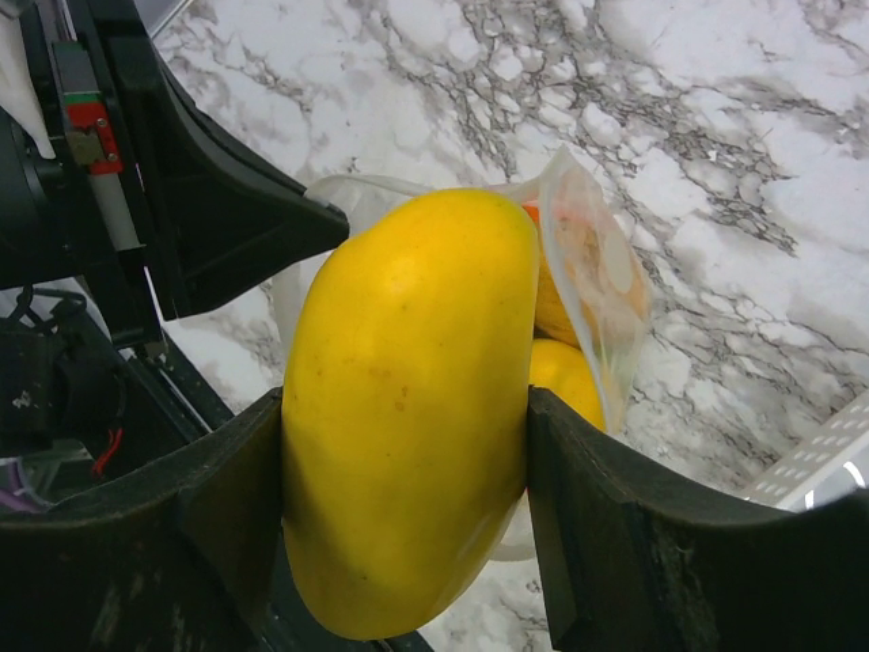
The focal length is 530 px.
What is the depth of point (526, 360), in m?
0.122
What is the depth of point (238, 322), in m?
0.447
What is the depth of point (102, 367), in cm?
43.5
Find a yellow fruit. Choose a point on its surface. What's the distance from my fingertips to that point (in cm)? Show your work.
Where the fingertips would meet: at (417, 399), depth ~ 14.9 cm
Yellow fruit: at (405, 390), depth ~ 10.5 cm
Ahead = object depth - fingertip depth = 10.5 - 14.9 = -4.4 cm
Right of the fingertips ~ -0.1 cm
Down from the fingertips ~ -0.8 cm
Total distance = sqrt(ahead**2 + right**2 + down**2) = sqrt((-4.4)**2 + (-0.1)**2 + (-0.8)**2) = 4.5 cm
